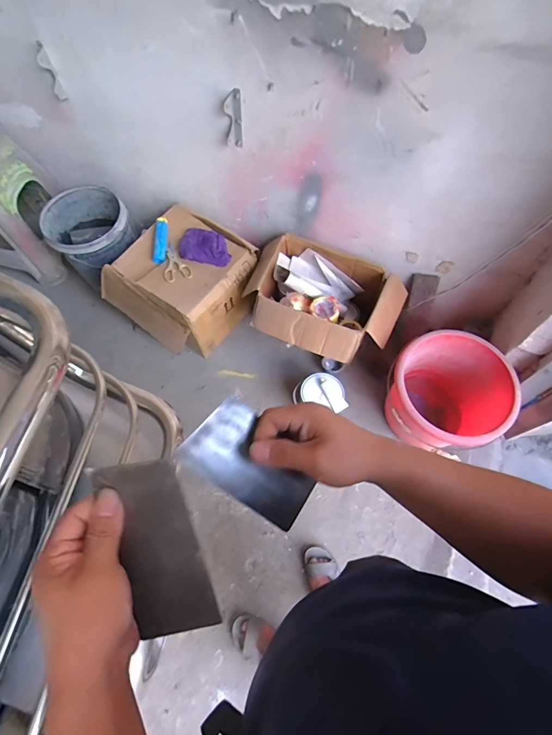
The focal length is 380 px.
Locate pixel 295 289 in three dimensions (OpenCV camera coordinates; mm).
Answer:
(69, -279, 1343)

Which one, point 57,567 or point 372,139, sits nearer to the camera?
point 57,567

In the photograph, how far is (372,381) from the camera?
4.978 feet

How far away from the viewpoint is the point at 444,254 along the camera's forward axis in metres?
1.305

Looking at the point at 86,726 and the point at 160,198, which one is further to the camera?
the point at 160,198

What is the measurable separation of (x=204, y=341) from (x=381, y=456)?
1.271m

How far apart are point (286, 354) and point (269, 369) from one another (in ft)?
0.325

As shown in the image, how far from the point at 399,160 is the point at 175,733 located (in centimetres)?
170.9

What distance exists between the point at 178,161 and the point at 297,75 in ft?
1.982

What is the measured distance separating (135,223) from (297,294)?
93.1 centimetres

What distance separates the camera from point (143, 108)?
127.9 centimetres

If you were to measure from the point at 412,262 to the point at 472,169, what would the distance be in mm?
330

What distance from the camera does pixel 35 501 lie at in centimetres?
50.8

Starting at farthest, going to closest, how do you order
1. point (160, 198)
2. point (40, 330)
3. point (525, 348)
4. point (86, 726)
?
point (160, 198) > point (525, 348) > point (40, 330) > point (86, 726)

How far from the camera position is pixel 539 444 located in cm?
162.3

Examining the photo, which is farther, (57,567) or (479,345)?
(479,345)

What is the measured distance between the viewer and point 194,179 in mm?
1441

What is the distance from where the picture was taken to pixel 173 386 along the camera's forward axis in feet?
4.921

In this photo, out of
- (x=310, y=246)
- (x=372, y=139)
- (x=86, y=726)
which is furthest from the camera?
(x=310, y=246)

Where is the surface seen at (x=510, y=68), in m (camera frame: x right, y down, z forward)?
(0.516, -0.657, 0.827)

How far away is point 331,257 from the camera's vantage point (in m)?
1.398

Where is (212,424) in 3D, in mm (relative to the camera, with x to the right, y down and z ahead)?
(-57, 51, 336)

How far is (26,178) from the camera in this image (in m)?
1.501
